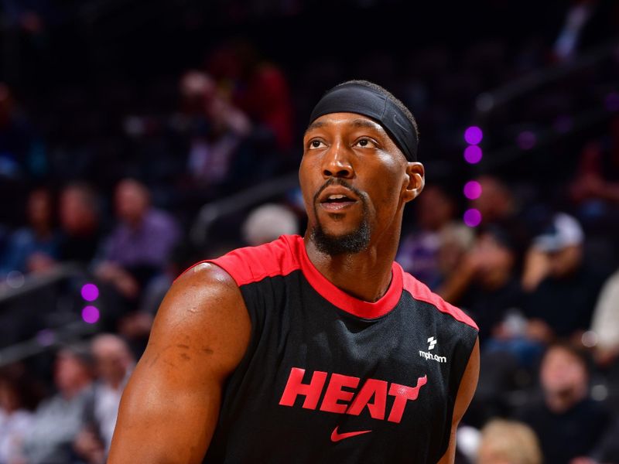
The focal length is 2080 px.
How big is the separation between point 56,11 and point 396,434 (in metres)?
20.8

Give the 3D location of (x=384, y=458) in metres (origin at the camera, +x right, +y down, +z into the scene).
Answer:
(0.18, 0.53, 4.89)

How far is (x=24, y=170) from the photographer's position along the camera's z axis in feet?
69.5

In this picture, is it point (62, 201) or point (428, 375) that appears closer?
point (428, 375)

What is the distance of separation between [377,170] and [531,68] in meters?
13.5

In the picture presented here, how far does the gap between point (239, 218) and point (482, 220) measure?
2.45m

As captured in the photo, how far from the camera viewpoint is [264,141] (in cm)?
1856

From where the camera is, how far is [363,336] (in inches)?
196

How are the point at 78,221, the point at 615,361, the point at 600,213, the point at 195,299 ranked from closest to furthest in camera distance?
the point at 195,299 → the point at 615,361 → the point at 600,213 → the point at 78,221

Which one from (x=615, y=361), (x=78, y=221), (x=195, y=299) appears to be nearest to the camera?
(x=195, y=299)

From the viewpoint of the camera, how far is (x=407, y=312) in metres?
5.32

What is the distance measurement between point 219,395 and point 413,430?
0.65 metres

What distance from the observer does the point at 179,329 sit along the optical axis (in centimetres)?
446

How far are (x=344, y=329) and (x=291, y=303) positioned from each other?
0.48 ft

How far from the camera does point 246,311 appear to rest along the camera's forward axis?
4668 millimetres

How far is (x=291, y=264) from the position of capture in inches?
199

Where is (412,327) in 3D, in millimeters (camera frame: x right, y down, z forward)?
(261, 241, 5262)

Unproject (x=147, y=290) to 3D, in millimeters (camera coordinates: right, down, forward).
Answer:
(-1284, 463, 16516)

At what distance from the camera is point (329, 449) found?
476 cm

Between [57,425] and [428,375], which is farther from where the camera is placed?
[57,425]

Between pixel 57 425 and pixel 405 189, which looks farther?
pixel 57 425

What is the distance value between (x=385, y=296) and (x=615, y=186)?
33.8 feet

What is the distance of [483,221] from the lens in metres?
15.5
